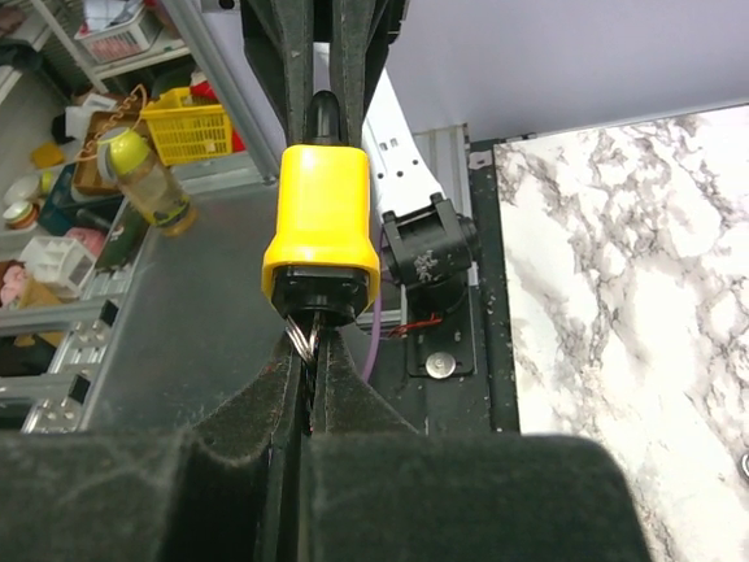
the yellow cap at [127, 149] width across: 5.7 centimetres.
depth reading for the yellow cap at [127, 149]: 67.0 centimetres.
